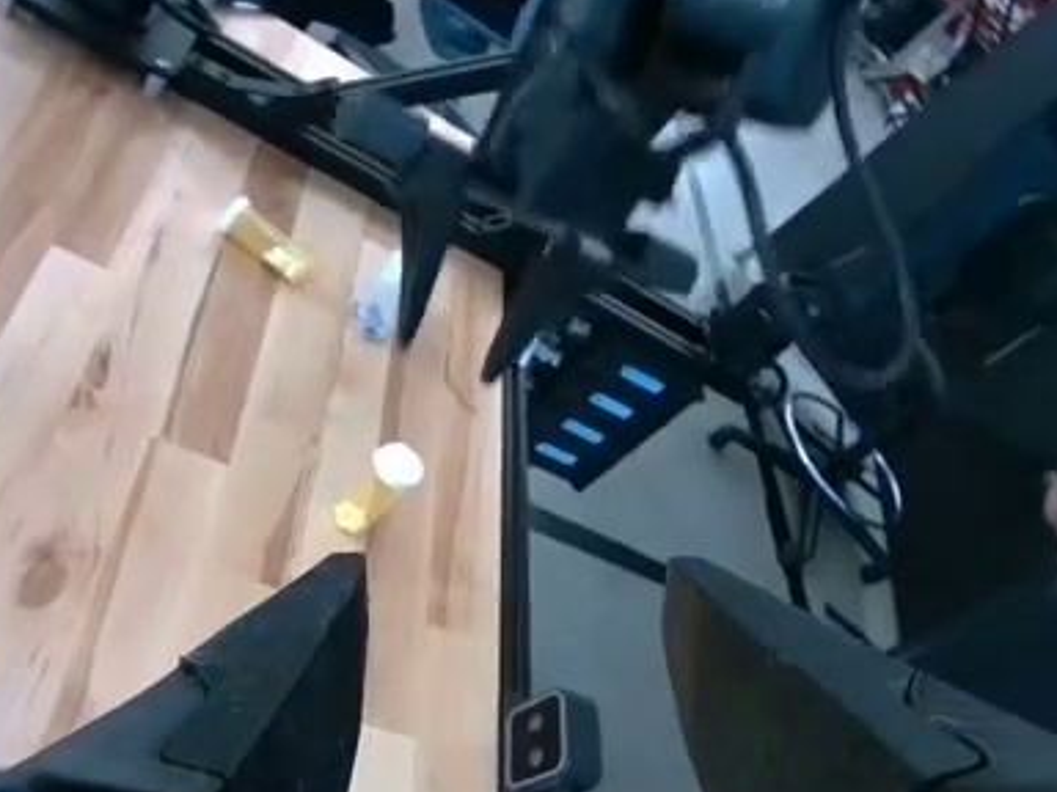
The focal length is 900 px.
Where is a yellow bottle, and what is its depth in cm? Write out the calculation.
Pixel: (246, 226)
Opposite edges: (226, 208), (302, 276)
Apparent size = sqrt((302 - 226)^2 + (276 - 208)^2) = 102 px
True size ≈ 6.5 cm
Distance = focal length * true size / apparent size = 900 * 6.5 / 102 = 57.4 cm
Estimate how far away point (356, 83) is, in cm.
64.8
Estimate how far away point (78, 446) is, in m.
0.445
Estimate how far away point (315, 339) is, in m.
0.585
